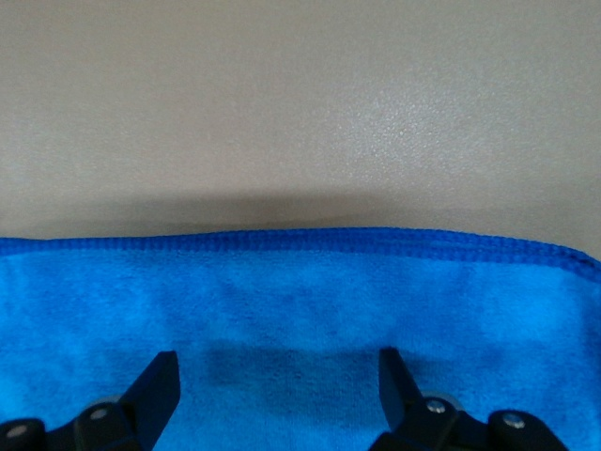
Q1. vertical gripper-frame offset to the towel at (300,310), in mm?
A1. up: 27

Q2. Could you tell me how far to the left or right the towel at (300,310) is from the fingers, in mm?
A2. right: 10

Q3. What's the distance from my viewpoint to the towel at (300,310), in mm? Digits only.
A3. 149

